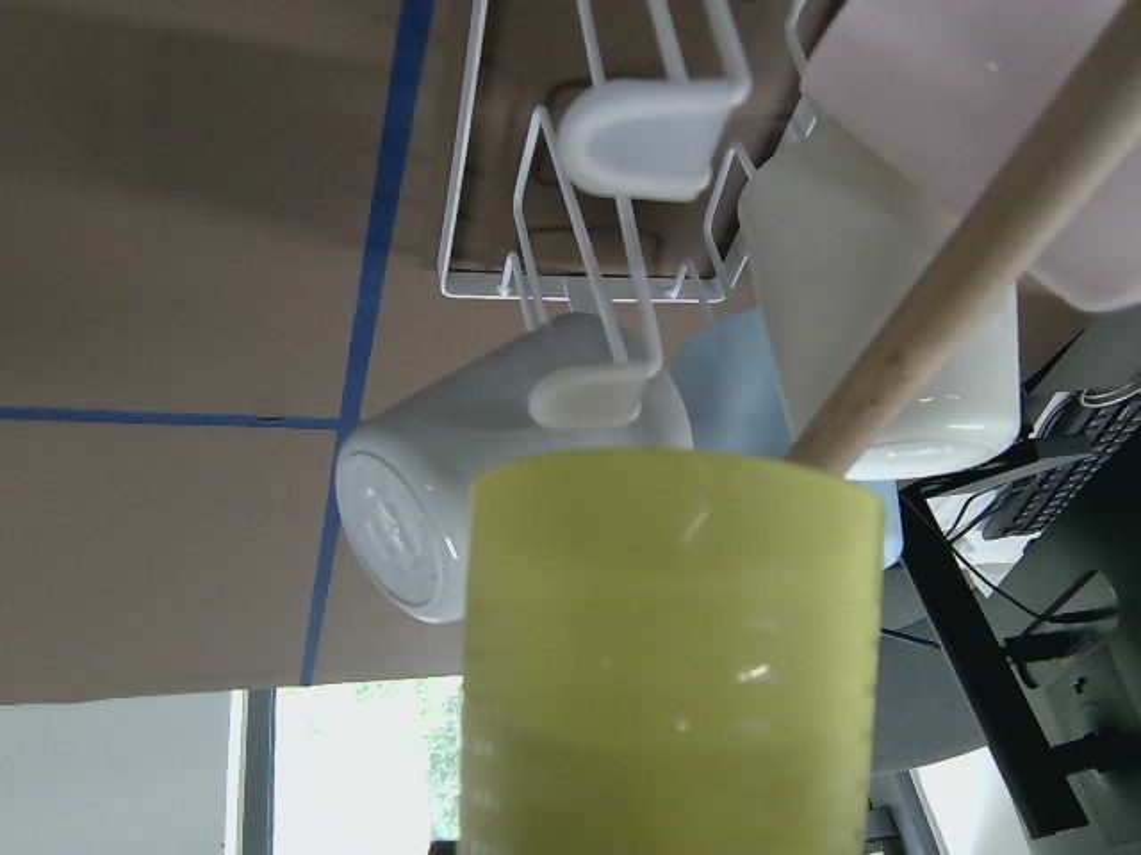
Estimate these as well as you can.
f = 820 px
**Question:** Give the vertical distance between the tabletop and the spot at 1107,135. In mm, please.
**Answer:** 174 mm

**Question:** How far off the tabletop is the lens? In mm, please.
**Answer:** 258 mm

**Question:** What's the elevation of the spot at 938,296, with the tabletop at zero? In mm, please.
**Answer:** 171 mm

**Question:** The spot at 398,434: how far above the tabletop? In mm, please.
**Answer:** 141 mm

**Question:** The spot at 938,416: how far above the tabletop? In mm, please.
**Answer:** 159 mm

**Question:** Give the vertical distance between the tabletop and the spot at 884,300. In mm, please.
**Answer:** 135 mm

